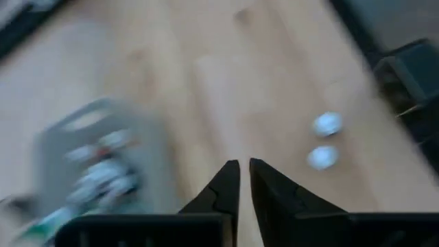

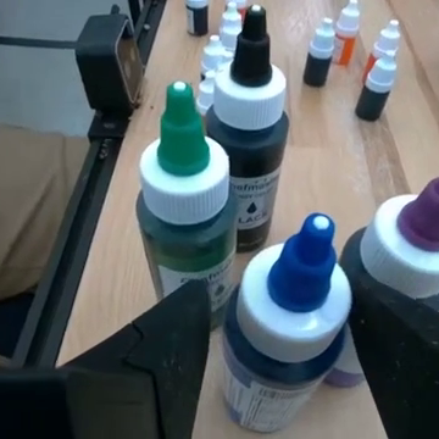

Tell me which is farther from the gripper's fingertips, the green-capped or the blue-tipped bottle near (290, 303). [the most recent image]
The green-capped.
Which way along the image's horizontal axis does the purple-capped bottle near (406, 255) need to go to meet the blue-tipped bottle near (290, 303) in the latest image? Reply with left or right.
Left.
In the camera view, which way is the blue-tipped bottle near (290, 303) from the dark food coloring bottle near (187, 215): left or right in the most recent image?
Right.
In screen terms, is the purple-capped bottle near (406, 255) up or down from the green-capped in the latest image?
Down.
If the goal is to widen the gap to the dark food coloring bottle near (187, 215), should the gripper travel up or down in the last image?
Down.
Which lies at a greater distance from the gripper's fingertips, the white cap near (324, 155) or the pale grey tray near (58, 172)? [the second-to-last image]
The pale grey tray.
